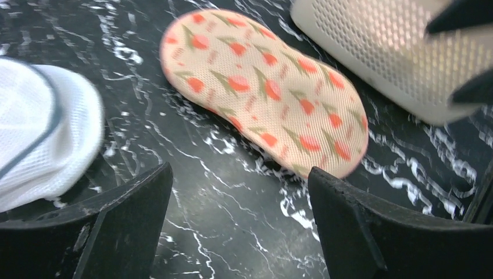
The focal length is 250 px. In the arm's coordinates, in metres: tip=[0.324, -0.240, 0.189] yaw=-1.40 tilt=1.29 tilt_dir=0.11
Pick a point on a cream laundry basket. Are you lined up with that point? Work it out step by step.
Cream laundry basket: at (368, 31)
Going straight down, the gripper lands at: (211, 213)
Gap right in the picture ≈ 0.203 m
Gap up in the picture ≈ 0.245 m
Picture right, in the arm's axes = (cos(yaw), sin(yaw)) = (cos(-1.40), sin(-1.40)) = (0.170, -0.985)
Picture up, in the arm's axes = (-sin(yaw), cos(yaw)) = (0.985, 0.170)
Move = gap right × picture right + gap up × picture up = 0.203 × (0.170, -0.985) + 0.245 × (0.985, 0.170) = (0.276, -0.158) m
New position = tip + move = (0.324, -0.240) + (0.276, -0.158) = (0.600, -0.398) m
Length of the move = √(0.276² + (-0.158)²) = 0.318 m
Lined up (within 0.02 m)? 0.318 ≥ 0.02, so no
